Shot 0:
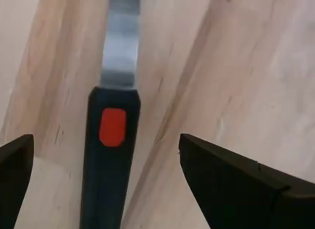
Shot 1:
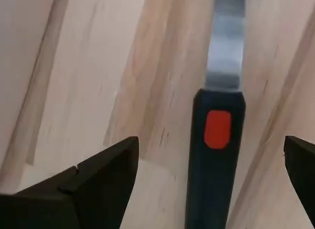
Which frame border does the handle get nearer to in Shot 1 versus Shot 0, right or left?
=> right
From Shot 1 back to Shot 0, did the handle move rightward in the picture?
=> no
